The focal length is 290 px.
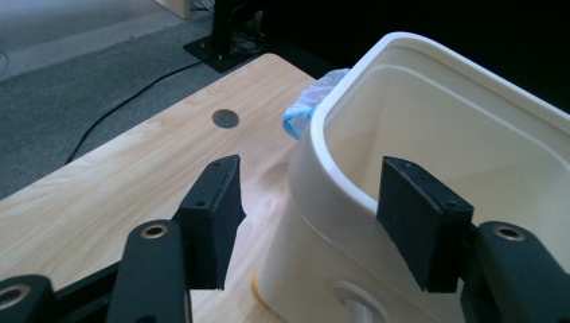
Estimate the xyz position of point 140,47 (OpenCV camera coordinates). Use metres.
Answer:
(-0.799, -0.630, 1.605)

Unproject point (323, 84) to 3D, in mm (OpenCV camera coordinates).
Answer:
(57, -116, 437)

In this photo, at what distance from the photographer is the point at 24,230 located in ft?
1.131

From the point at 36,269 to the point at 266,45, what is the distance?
1577mm

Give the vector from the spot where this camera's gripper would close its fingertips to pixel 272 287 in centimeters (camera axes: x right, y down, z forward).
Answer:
(-2.1, 10.3, 14.3)

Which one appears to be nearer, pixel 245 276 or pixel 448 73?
pixel 448 73

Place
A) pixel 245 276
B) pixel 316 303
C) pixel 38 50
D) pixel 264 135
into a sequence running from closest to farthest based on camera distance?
pixel 316 303 → pixel 245 276 → pixel 264 135 → pixel 38 50

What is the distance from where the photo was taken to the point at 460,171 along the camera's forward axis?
0.258 metres

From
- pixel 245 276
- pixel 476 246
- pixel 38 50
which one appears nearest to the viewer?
pixel 476 246

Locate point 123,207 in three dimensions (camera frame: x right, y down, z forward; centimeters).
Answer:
(-21.7, 6.2, 38.9)

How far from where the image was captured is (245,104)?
22.45 inches

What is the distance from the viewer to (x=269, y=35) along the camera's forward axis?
163.7 centimetres

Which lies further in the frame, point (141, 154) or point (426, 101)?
point (141, 154)

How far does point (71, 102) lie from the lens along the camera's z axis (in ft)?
4.166

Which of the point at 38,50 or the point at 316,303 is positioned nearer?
the point at 316,303

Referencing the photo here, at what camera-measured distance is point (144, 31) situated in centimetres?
170.3

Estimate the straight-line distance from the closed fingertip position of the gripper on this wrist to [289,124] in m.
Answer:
0.326

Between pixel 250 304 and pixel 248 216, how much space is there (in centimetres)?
12.0

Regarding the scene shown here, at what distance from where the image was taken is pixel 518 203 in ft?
0.782

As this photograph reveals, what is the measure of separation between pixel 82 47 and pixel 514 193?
186.5 centimetres

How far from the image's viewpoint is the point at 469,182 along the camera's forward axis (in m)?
0.257

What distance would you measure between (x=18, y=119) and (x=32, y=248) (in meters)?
1.165

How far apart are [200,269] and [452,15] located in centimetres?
128.8

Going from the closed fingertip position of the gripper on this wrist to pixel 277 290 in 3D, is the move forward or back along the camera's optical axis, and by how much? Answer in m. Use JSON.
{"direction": "forward", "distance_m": 0.136}

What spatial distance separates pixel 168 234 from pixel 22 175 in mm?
1328

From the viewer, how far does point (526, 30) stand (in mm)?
951

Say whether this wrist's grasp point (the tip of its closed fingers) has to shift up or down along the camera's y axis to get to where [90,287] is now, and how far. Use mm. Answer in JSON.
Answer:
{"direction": "down", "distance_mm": 19}
